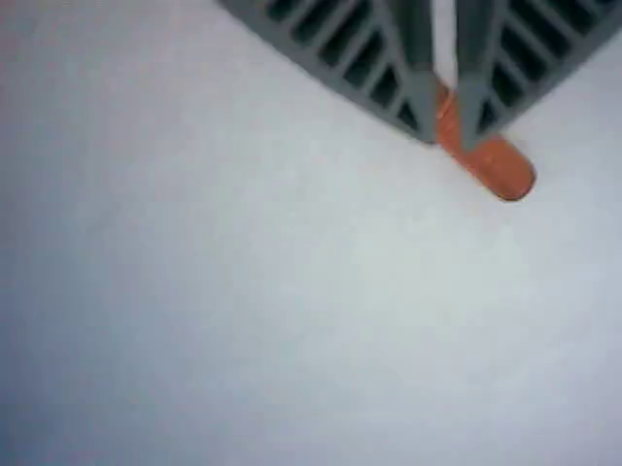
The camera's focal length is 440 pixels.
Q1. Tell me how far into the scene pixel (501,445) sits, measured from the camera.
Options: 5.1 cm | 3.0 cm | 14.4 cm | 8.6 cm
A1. 14.4 cm

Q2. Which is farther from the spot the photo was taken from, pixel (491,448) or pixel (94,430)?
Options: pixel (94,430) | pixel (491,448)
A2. pixel (94,430)

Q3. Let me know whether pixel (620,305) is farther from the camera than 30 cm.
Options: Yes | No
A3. No

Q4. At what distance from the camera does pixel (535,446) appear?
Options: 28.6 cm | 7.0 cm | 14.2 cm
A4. 14.2 cm

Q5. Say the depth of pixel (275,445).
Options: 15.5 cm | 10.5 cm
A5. 15.5 cm

